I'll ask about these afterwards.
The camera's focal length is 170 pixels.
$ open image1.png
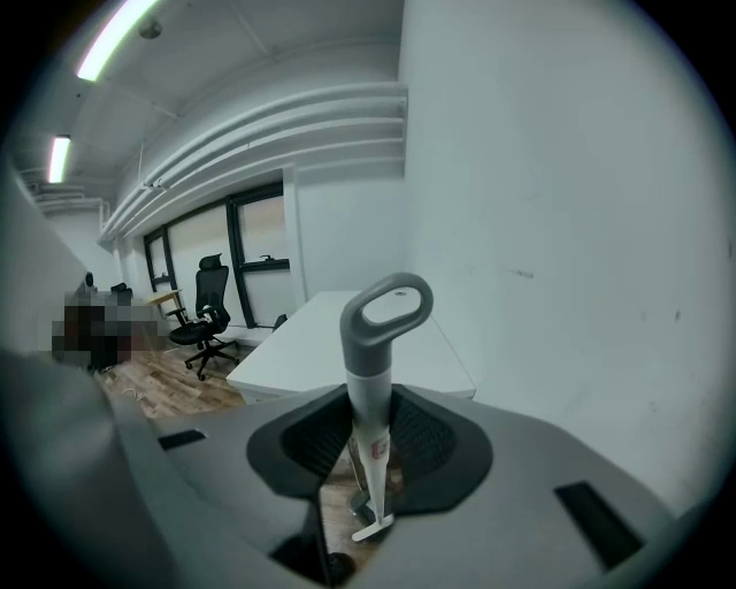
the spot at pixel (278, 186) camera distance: 1.52 m.
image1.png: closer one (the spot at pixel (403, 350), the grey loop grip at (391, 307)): The spot at pixel (403, 350).
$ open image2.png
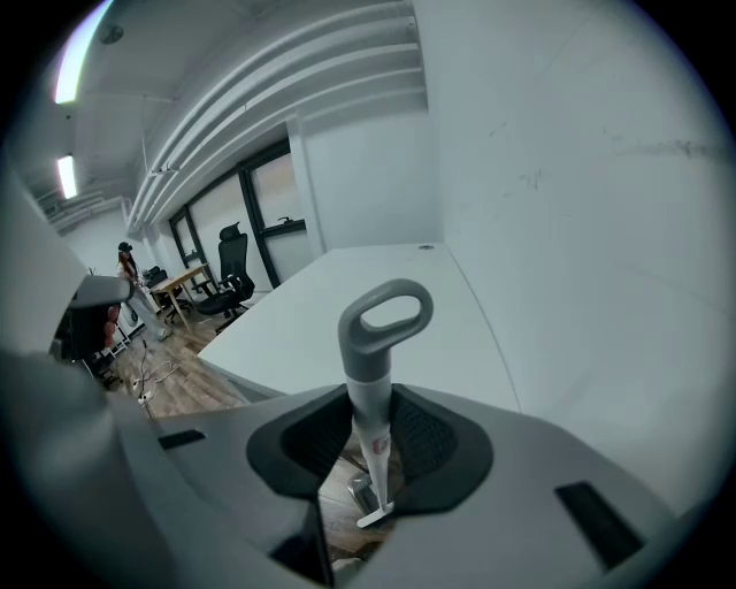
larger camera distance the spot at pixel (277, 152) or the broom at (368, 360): The spot at pixel (277, 152).
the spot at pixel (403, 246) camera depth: 0.83 m.
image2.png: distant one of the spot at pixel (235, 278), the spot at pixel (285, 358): The spot at pixel (235, 278).
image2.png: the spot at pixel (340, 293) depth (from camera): 0.47 m.
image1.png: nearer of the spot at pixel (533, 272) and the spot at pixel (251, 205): The spot at pixel (533, 272).
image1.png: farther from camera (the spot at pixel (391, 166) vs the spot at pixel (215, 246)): The spot at pixel (215, 246).
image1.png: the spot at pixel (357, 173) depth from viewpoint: 1.29 m.
